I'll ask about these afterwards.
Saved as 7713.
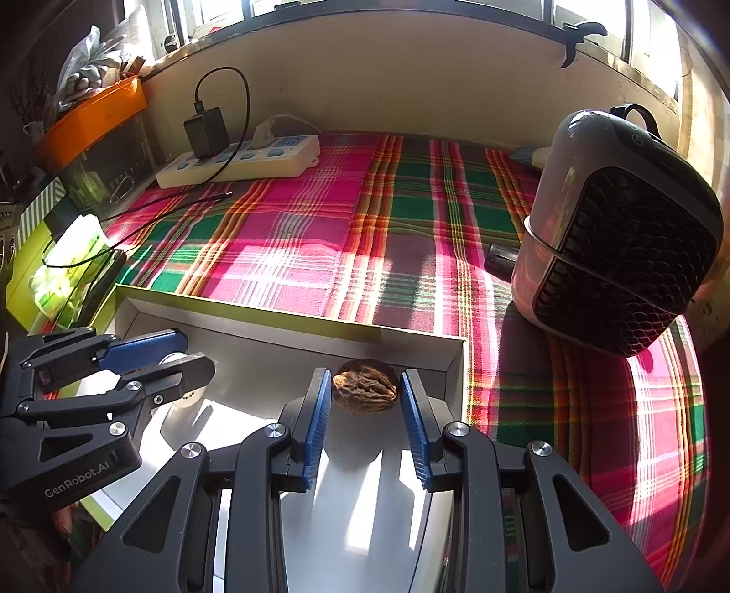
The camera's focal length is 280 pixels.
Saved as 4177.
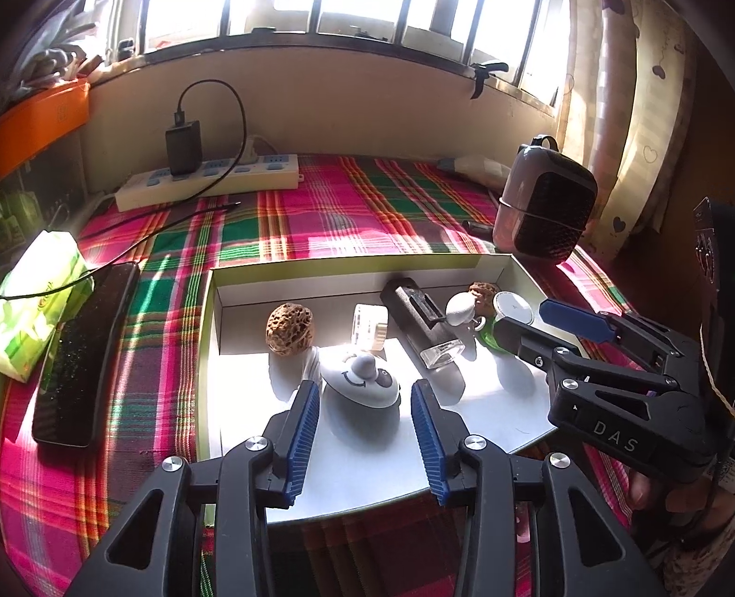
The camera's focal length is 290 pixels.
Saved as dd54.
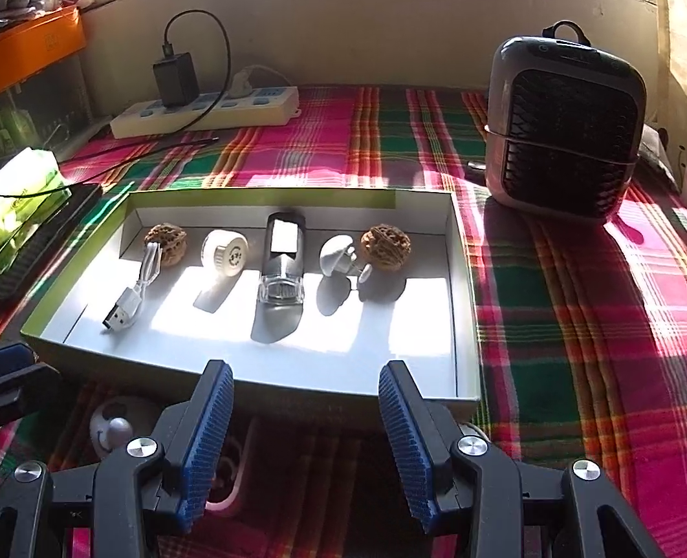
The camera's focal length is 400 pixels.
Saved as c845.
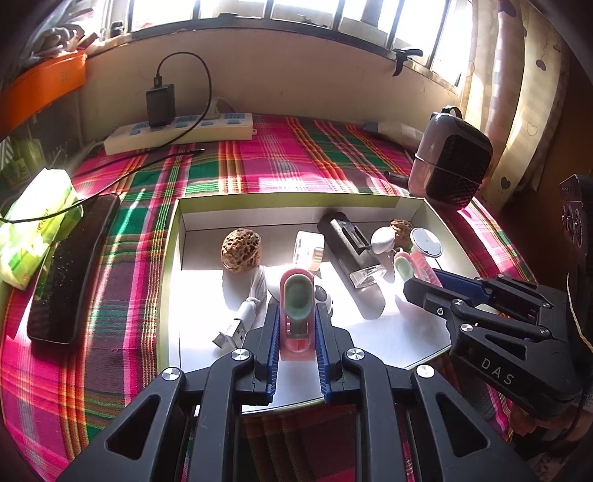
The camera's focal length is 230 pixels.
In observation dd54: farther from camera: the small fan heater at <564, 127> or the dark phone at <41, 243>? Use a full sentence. Ranking the small fan heater at <564, 127> and the dark phone at <41, 243> by depth, the farther comes out as the dark phone.
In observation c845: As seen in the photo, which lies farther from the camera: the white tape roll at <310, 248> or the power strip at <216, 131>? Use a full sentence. Between the white tape roll at <310, 248> and the power strip at <216, 131>, the one lying at greater depth is the power strip.
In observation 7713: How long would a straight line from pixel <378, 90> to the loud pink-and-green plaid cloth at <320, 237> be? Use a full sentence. In the real scene, pixel <378, 90> and the loud pink-and-green plaid cloth at <320, 237> are separated by 26.2 cm, point to point.
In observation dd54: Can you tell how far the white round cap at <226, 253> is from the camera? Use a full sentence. The distance from the camera to the white round cap at <226, 253> comes out to 23.5 cm.
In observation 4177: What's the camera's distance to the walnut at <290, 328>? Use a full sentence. The photo places the walnut at <290, 328> at a depth of 15.3 cm.
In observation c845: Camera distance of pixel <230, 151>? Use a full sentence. In camera coordinates, pixel <230, 151> has a depth of 28.4 cm.
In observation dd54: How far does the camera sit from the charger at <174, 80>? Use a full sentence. Seen from the camera, the charger at <174, 80> lies at a depth of 42.0 cm.
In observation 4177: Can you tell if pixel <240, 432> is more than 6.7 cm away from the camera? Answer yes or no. yes
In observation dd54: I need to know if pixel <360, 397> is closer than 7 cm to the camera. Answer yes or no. no
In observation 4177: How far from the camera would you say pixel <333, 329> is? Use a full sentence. Along the camera's viewing axis, pixel <333, 329> is 18.9 cm out.
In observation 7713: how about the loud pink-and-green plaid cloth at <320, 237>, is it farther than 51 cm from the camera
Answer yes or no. no
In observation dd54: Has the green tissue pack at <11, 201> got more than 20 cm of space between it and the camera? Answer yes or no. yes
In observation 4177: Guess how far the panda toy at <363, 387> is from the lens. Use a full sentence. The panda toy at <363, 387> appears at a camera distance of 13.9 cm.
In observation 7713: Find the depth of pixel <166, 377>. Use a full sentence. The camera is separated from pixel <166, 377> by 10.6 cm.
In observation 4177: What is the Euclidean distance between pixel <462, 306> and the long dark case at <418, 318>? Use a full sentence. From pixel <462, 306> to the long dark case at <418, 318> it is 3.8 cm.
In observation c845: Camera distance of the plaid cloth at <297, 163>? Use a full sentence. The camera sees the plaid cloth at <297, 163> at a depth of 28.2 cm.
